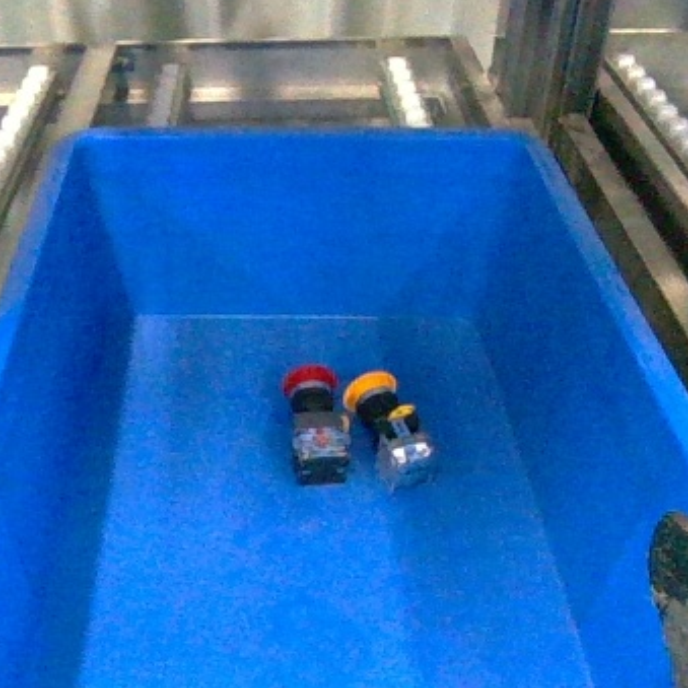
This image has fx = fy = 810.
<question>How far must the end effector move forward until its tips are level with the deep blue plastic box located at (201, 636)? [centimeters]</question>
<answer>24.7</answer>
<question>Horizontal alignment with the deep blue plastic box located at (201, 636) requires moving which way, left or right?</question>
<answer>left</answer>
